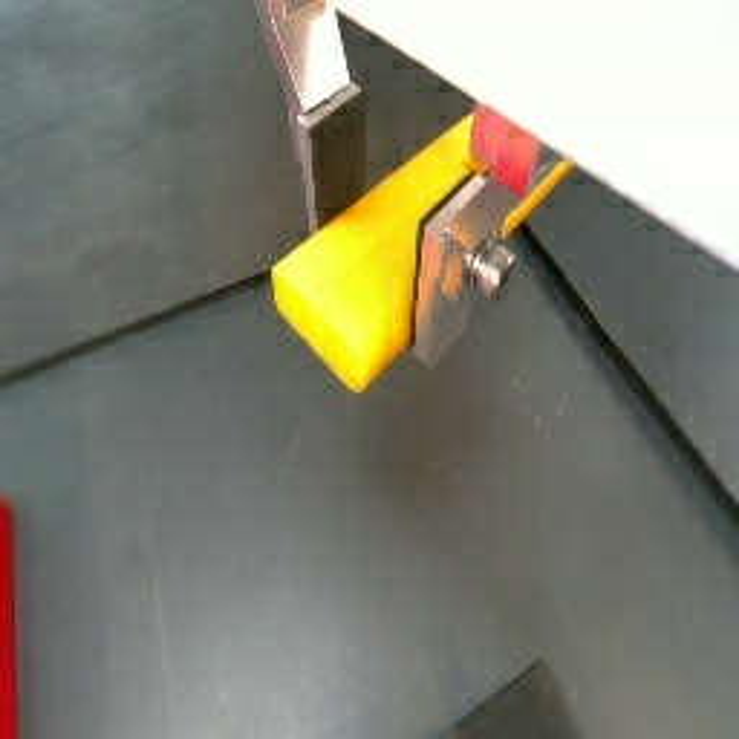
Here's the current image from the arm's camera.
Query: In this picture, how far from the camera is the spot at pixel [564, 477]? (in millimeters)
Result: about 220 millimetres
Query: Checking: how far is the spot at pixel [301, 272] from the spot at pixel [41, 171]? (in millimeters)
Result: about 195 millimetres
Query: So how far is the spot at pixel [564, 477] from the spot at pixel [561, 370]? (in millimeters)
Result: about 50 millimetres
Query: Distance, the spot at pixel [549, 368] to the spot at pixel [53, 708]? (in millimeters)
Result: about 260 millimetres
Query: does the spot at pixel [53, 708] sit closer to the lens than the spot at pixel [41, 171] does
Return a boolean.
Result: true
